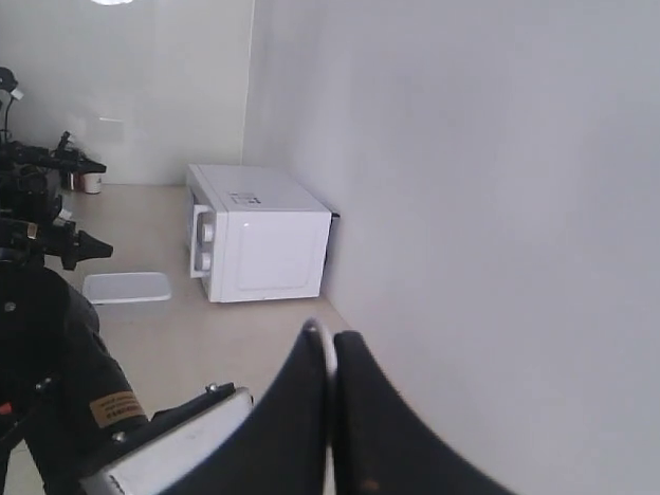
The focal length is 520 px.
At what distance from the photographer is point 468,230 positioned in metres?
0.86

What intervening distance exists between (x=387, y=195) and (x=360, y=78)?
292 millimetres

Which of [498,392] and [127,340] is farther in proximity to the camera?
[127,340]

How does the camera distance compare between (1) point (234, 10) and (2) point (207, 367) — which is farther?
(1) point (234, 10)

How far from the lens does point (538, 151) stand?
715 millimetres

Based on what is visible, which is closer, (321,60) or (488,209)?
(488,209)

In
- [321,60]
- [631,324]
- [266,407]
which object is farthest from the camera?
[321,60]

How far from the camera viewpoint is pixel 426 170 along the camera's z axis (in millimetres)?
959

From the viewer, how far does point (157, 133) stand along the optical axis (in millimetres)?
1961

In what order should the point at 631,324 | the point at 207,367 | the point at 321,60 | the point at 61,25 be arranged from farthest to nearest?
the point at 61,25 > the point at 321,60 > the point at 207,367 > the point at 631,324

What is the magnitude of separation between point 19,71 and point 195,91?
22.40 inches

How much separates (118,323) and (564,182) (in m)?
0.94

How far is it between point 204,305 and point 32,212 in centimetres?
61.6

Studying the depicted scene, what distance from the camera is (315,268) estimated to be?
134.7 cm

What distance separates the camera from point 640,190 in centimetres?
58.8

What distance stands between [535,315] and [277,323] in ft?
2.17

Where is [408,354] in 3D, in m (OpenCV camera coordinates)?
(0.157, 0.213, 1.051)

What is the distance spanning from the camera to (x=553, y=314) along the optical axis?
0.71 meters

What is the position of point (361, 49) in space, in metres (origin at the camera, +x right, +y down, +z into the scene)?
(0.070, -0.448, 1.164)

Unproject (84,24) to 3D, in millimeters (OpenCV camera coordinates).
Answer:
(-822, -745, 1724)

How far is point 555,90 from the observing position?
68.4 centimetres

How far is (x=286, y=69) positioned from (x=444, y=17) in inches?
32.29

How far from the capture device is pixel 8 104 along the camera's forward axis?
1.39 meters
